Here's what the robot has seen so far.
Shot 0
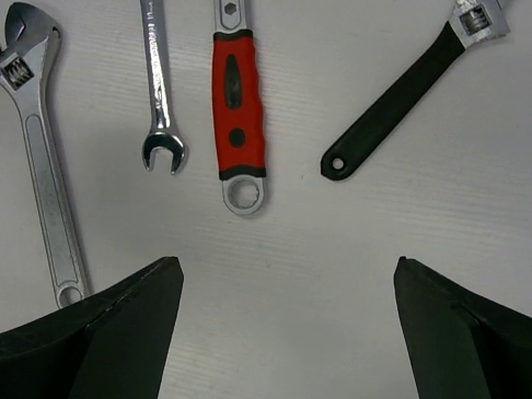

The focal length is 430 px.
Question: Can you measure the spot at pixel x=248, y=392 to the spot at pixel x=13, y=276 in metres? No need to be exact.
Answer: 0.21

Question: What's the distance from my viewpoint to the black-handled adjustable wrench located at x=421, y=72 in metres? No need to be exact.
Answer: 0.29

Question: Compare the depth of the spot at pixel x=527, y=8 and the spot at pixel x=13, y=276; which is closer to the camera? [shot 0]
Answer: spot at pixel x=527, y=8

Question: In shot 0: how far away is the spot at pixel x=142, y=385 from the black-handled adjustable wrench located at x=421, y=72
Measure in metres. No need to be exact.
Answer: 0.27

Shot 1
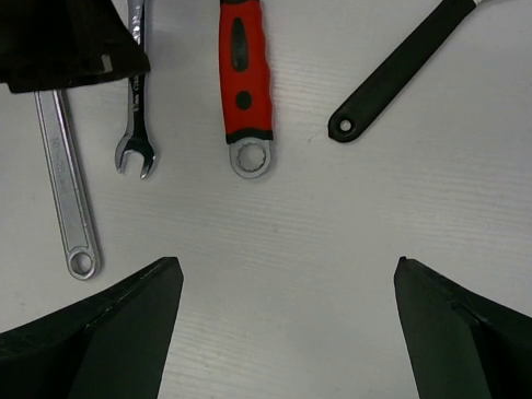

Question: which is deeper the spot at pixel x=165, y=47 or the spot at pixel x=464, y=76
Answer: spot at pixel x=165, y=47

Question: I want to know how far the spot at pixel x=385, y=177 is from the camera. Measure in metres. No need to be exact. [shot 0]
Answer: 0.30

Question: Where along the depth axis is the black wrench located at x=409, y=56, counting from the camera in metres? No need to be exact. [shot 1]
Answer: 0.29

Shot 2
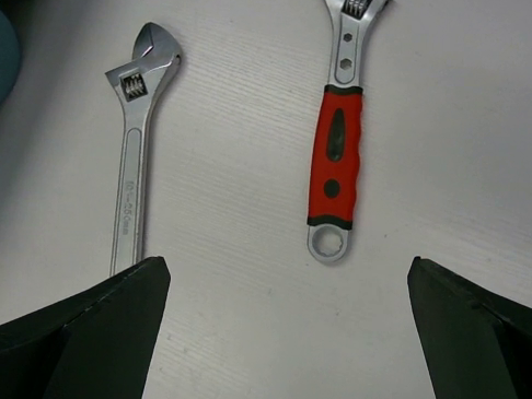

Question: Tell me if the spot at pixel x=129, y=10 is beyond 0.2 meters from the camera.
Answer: yes

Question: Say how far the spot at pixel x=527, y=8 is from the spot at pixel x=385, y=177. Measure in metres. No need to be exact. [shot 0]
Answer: 0.15

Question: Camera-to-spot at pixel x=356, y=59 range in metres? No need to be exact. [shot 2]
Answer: 0.32

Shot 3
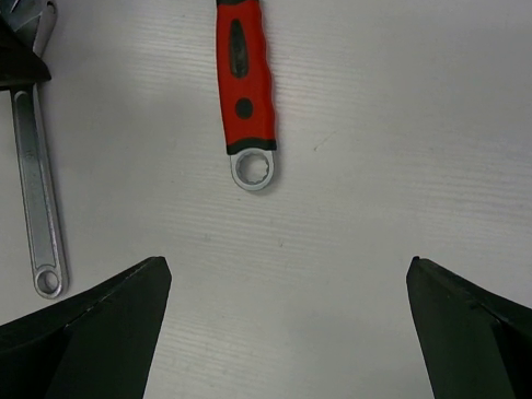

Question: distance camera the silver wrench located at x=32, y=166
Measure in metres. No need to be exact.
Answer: 0.33

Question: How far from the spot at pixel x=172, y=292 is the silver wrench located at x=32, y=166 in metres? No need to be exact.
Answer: 0.14

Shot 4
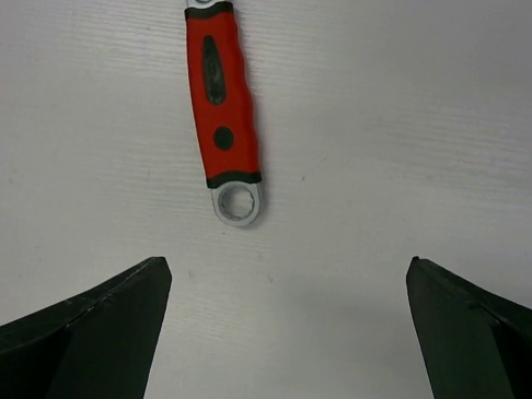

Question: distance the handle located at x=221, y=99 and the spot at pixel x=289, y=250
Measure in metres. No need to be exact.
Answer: 0.10

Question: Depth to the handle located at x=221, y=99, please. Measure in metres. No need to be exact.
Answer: 0.25

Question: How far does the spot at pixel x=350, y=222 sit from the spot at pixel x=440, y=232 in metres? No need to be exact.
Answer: 0.05

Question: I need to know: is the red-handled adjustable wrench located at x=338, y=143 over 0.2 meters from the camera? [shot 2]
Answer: yes

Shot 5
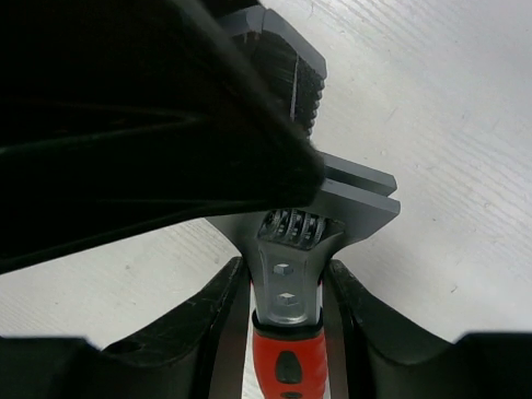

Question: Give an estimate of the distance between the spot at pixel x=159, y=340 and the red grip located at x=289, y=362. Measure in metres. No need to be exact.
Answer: 0.09

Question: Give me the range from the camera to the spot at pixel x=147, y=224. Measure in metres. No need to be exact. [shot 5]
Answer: 0.08

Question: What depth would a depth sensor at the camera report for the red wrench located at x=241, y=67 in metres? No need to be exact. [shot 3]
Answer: 0.28

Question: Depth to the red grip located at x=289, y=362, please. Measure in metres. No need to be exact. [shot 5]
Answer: 0.16

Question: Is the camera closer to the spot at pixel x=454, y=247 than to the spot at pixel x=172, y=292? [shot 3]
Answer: yes

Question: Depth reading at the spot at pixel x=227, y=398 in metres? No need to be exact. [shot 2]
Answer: 0.33

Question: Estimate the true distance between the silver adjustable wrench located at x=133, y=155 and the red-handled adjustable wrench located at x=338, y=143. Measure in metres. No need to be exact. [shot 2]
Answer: 0.17

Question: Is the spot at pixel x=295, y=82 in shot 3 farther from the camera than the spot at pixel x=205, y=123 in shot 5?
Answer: yes

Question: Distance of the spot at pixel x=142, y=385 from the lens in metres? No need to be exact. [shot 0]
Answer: 0.11

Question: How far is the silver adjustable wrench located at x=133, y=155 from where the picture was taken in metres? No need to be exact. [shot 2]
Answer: 0.36

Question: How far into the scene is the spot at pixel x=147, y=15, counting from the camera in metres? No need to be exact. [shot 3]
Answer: 0.32

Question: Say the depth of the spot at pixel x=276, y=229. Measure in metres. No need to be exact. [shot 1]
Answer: 0.31

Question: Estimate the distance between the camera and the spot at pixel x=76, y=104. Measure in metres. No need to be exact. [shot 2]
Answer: 0.39

